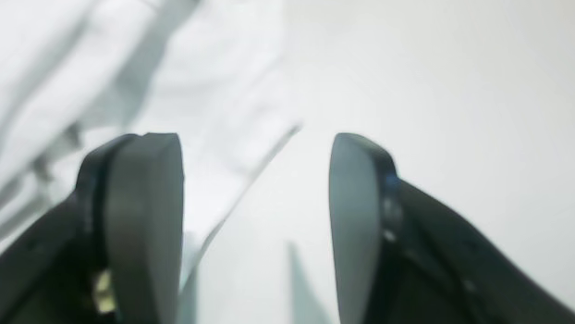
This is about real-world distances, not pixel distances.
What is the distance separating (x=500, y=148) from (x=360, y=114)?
57mm

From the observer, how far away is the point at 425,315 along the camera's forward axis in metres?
0.074

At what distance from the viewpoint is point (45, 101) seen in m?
0.178

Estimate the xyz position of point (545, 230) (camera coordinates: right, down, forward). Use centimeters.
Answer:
(9.9, 2.7, 19.4)

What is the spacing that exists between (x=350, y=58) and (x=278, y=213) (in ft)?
0.226

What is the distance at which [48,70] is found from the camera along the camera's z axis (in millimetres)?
179

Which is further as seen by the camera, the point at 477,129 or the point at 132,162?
the point at 477,129

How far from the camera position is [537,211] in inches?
7.70

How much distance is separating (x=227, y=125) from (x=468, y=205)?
0.327ft

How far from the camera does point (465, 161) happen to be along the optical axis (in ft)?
0.657

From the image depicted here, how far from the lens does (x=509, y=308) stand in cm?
6.2

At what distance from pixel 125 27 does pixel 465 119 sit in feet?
0.434

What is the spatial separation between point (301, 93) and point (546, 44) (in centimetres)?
10.1

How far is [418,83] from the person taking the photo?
0.207 m

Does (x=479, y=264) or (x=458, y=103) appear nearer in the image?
(x=479, y=264)

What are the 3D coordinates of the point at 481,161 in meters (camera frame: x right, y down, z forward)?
(0.076, 0.000, 0.200)

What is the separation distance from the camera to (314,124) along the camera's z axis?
204 millimetres

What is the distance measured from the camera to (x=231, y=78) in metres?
0.207

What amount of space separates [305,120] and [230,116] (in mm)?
30

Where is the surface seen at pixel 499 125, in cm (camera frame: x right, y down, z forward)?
(8.4, -1.4, 20.2)

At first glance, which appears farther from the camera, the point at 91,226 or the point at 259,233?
the point at 259,233
